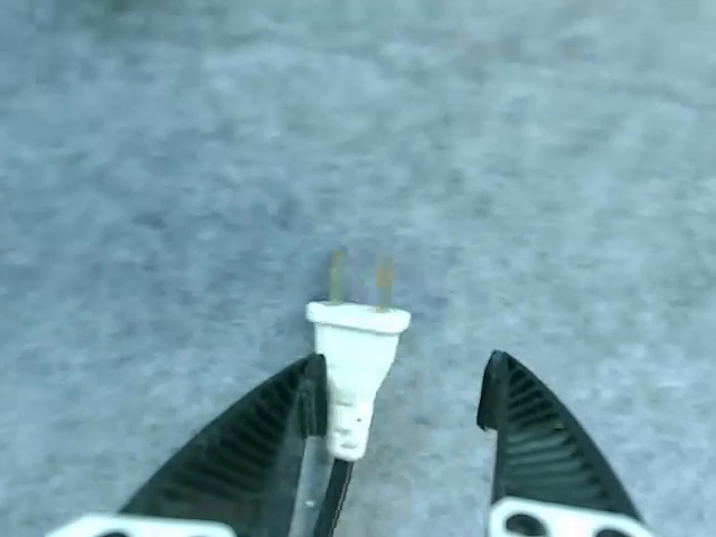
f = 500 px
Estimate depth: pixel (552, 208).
Approx. 5.5 in
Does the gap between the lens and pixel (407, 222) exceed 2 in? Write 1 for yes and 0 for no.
1
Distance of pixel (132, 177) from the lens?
Approx. 4.7 in
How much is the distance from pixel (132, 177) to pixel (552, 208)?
Approx. 4.3 in
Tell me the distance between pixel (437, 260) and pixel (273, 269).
Approx. 1.7 in
